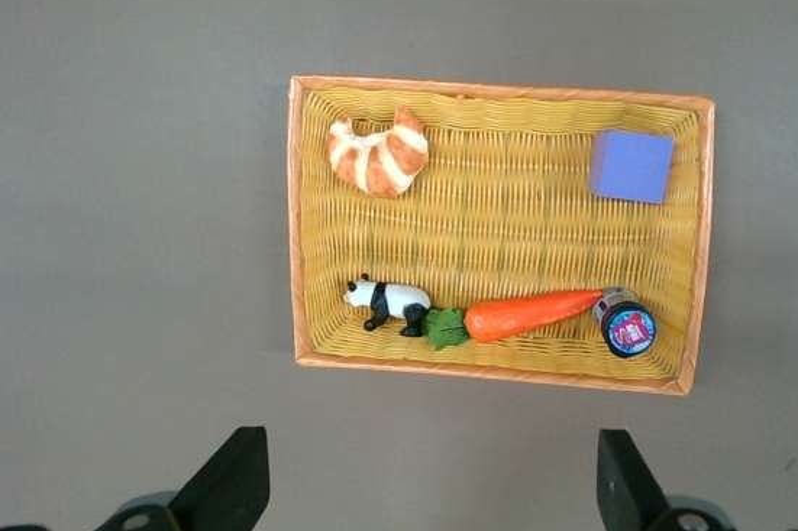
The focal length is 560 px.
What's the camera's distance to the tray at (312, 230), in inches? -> ~22.3 in
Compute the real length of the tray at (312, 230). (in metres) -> ~0.398 m
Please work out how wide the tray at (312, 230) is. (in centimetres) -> ~27.6 cm
